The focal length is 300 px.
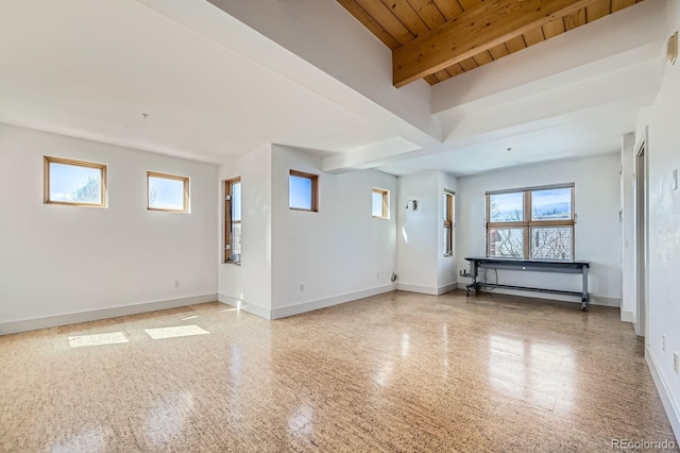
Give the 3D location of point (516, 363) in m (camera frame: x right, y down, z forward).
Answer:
(1.71, 1.32, 2.94)

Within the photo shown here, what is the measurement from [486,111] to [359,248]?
3481 mm

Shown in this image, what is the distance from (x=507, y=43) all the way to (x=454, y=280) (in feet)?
17.9

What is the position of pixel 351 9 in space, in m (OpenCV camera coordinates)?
(0.08, -1.56, 2.17)

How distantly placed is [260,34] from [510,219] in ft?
20.6

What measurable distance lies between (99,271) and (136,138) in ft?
6.61

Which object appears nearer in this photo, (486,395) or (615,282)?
(486,395)

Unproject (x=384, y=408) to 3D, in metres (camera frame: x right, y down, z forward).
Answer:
(0.32, 1.31, 2.18)

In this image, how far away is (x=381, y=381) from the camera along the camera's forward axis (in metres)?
2.60

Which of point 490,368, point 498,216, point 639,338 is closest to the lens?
point 490,368

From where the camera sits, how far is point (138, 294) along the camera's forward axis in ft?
15.8

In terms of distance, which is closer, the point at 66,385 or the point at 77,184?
the point at 66,385

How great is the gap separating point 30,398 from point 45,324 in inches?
89.8

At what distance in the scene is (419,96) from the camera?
3125 millimetres

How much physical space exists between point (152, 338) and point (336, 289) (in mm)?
2891

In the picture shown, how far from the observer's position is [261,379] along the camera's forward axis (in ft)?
8.68

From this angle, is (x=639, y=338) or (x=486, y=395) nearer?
(x=486, y=395)

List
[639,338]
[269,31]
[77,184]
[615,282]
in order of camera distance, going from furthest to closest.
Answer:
[615,282], [77,184], [639,338], [269,31]

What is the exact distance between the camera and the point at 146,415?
2111 millimetres

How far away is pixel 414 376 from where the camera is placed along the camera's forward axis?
268cm

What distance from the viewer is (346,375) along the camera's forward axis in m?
2.70

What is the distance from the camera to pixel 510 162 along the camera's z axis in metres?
5.71

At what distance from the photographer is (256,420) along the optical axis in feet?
6.72
